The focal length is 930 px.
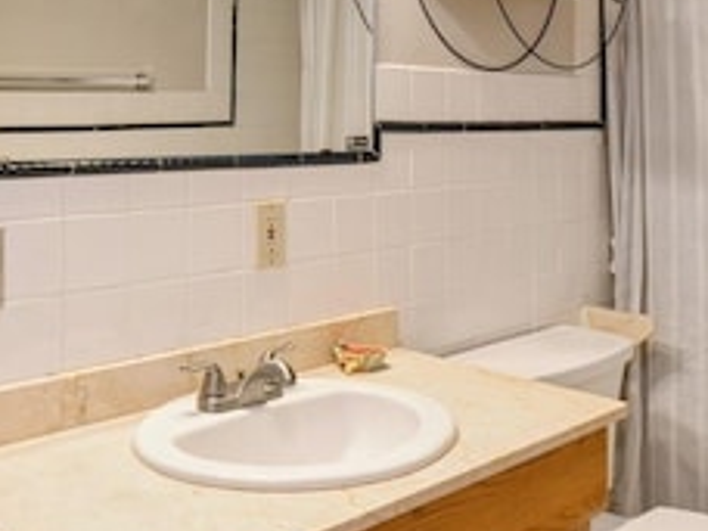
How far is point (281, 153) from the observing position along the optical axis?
5.08 feet

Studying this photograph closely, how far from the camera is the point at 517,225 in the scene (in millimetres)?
2088

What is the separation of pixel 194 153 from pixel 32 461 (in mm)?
510

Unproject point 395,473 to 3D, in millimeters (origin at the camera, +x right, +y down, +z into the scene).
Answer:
(42, 241, 1163)

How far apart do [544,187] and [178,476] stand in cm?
128

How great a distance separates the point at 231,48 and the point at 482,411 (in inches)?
26.8

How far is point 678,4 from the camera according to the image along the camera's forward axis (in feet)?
7.24

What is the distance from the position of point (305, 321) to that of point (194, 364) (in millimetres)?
257

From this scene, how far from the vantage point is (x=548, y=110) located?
2160 mm

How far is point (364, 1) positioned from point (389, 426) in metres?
0.76

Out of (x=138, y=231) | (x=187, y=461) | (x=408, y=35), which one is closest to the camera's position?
(x=187, y=461)

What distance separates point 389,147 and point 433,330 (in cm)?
39

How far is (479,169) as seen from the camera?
1968 mm

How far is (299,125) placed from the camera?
1.58m

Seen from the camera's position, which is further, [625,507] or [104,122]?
[625,507]

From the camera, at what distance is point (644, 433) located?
7.85 ft

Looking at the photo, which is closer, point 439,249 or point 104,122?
point 104,122

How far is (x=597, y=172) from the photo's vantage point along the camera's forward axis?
2337 mm

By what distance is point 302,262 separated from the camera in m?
1.61

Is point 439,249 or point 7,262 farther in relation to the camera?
point 439,249

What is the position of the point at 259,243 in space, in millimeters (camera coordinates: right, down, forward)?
(-162, -40, 1530)

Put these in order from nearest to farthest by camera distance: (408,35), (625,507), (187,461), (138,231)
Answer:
(187,461)
(138,231)
(408,35)
(625,507)

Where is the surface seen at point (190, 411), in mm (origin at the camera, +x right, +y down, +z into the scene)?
(-239, 203, 1346)
